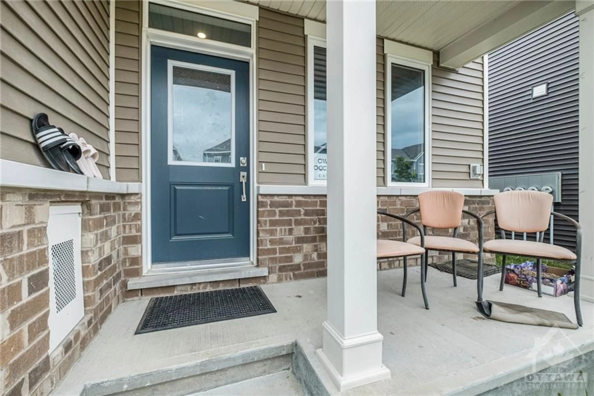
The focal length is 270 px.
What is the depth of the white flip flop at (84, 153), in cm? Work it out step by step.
Edge pixels: (75, 133), (89, 177)
Actual span ≈ 26.4 cm
Apparent span = √((89 − 75)² + (177 − 133)²) = 46 px
Depth = focal length × actual span / apparent span = 270 × 26.4 / 46 = 155.0 cm
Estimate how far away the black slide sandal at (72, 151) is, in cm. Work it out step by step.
Edge pixels: (59, 127), (82, 174)
Actual span ≈ 26.6 cm
Apparent span = √((82 − 59)² + (174 − 127)²) = 52 px
Depth = focal length × actual span / apparent span = 270 × 26.6 / 52 = 138.1 cm
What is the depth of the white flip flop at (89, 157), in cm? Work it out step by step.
Edge pixels: (83, 138), (91, 177)
Actual span ≈ 24.7 cm
Apparent span = √((91 − 83)² + (177 − 138)²) = 40 px
Depth = focal length × actual span / apparent span = 270 × 24.7 / 40 = 166.7 cm
